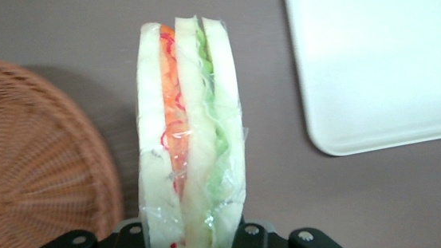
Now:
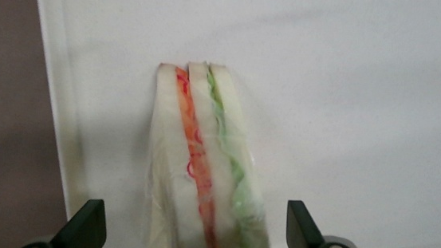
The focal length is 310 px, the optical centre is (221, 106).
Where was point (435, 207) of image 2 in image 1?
out of view
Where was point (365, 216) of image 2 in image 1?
out of view
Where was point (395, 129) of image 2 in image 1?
out of view
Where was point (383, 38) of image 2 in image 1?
out of view
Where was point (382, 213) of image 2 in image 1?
out of view
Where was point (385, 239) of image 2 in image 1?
out of view
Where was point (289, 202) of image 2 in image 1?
on the gripper
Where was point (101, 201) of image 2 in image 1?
on the gripper
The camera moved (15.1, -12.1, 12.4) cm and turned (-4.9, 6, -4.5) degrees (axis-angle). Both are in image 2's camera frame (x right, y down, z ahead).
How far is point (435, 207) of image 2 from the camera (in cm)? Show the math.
In image 1: out of view, so can't triangulate
Depth: about 24.8 cm
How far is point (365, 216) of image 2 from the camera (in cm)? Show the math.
In image 1: out of view, so can't triangulate
Depth: about 24.1 cm
